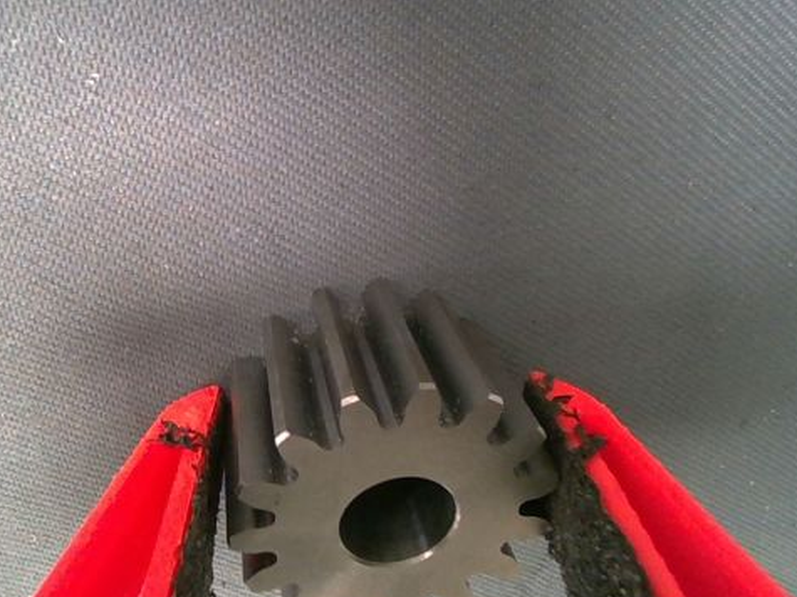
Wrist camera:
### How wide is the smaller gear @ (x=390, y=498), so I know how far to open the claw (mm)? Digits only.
40

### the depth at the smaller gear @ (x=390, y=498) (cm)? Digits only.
8.8

